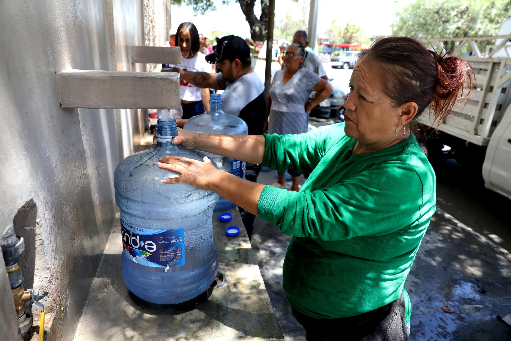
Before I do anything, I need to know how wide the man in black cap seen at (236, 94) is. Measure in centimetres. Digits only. 46.2
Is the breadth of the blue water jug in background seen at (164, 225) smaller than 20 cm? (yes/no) no
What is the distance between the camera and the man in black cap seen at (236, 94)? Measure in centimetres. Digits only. 236.4
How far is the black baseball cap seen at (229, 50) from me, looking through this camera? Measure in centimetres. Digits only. 233.5
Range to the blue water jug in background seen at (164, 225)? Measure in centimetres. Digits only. 142.6
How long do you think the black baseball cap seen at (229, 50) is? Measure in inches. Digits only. 8.7
